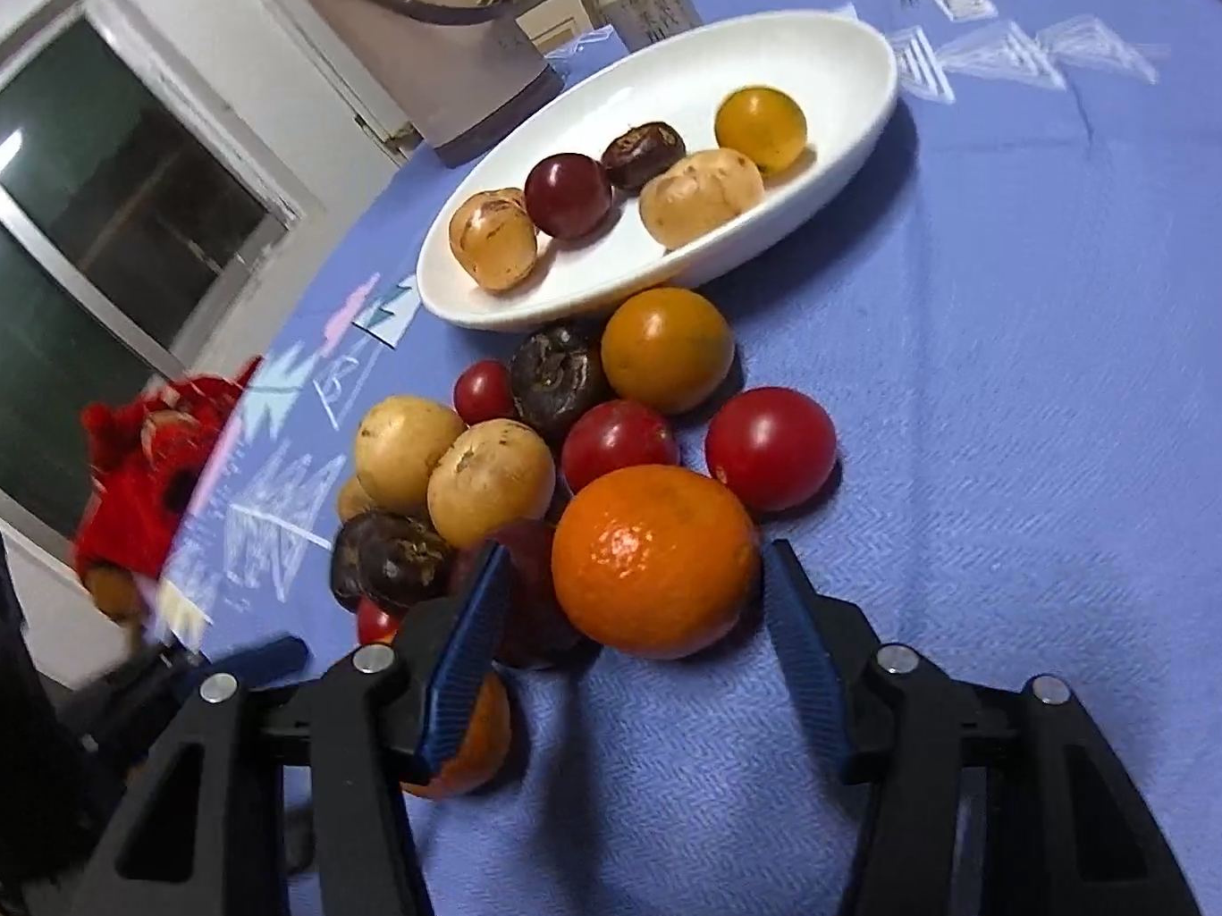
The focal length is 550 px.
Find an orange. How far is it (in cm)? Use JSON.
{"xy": [653, 548], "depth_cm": 10.4}
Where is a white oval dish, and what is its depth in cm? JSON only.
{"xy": [832, 64], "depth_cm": 22.1}
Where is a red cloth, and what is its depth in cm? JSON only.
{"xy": [182, 435], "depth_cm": 62.3}
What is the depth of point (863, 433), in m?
0.14
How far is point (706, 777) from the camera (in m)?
0.10
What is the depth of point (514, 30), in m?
0.44
